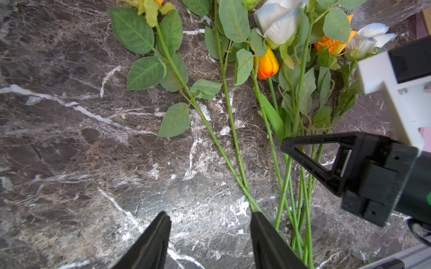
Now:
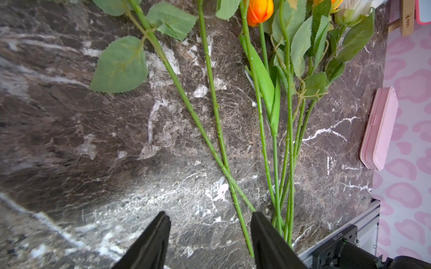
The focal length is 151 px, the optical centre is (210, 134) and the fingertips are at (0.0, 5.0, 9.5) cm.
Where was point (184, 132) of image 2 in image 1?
[213, 160]
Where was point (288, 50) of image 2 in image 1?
[293, 95]
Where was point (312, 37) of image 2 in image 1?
[316, 81]
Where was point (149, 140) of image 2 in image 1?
[190, 167]
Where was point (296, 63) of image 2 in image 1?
[301, 104]
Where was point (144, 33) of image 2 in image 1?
[189, 101]
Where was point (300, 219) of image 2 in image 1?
[325, 243]
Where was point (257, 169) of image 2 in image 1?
[274, 191]
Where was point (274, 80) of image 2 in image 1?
[284, 117]
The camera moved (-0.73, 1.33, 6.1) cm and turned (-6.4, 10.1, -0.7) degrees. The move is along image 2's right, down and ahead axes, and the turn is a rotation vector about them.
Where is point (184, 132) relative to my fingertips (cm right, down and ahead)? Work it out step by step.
Same point in image 1: (213, 160)
Lens distortion: small, but non-square pixels can throw off triangulation
Depth by eye ~ 15.8 cm
Right of the camera = (x - centre x) * depth / focal length = (184 - 210) * 15.8 / 151 = -2.7 cm
Down from the camera = (y - centre y) * depth / focal length = (132 - 134) * 15.8 / 151 = -0.2 cm
Offset = (right, down, depth) - fingertips = (-2.7, -0.2, 15.8) - (0.0, 5.0, 9.5) = (-2.7, -5.2, 6.3) cm
Between the fingers? no
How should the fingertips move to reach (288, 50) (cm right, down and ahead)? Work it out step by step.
Same point in image 1: (293, 95)
Lens distortion: small
Without the rotation = (293, 95) rotated by (6.4, -10.1, 0.7) degrees = (264, 81)
Shift in y = 81 - 50 = 31 px
Pixels from centre = 81 - 134 = -53 px
Depth = (focal length * move down - pixels from centre * move ahead) / shift = (151 * 1.33 - (-53) * 6.1) / 31 = (200.83 - (-323.3)) / 31 = 524.13 / 31 = 16.9 cm
Right of the camera ~ 8.8 cm
Down from the camera ~ -8.8 cm
Offset = (right, down, depth) - fingertips = (8.8, -8.8, 16.9) - (0.0, 5.0, 9.5) = (8.8, -13.8, 7.4) cm
Between the fingers? no
